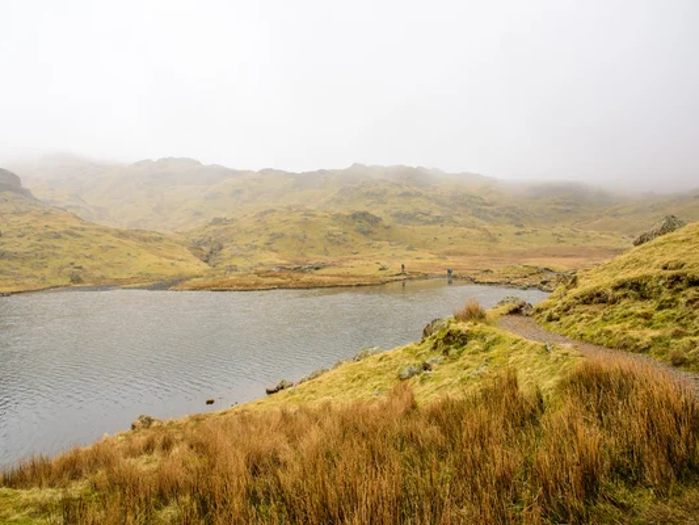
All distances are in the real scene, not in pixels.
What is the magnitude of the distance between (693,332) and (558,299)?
1149 centimetres

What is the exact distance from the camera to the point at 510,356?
14288 millimetres

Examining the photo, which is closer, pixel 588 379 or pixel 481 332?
pixel 588 379

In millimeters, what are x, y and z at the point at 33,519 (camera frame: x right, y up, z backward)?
(-5093, -4138, -5876)

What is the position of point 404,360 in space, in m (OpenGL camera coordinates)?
(3.07, -5.53, -21.25)

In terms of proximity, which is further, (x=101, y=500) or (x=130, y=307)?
(x=130, y=307)

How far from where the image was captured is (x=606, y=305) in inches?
748

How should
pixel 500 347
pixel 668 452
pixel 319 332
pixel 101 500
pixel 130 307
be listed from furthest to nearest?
pixel 130 307
pixel 319 332
pixel 500 347
pixel 101 500
pixel 668 452

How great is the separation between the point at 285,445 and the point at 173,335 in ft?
159

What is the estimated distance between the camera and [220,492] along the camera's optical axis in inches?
201

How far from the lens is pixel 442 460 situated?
548 centimetres

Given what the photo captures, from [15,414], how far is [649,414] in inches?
1492

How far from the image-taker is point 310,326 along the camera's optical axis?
5354cm

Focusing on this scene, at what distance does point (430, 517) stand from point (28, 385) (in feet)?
140

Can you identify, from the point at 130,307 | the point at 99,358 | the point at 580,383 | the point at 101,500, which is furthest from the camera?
the point at 130,307

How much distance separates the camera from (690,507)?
3.76m

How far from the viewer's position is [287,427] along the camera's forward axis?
1047 cm

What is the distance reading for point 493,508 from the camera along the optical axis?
3883mm

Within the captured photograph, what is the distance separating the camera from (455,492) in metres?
4.25

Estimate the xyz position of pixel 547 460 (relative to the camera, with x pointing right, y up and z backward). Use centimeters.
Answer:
(220, -221, -427)

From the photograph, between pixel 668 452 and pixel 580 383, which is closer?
pixel 668 452

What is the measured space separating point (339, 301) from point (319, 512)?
237ft

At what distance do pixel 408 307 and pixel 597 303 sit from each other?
46.2 meters
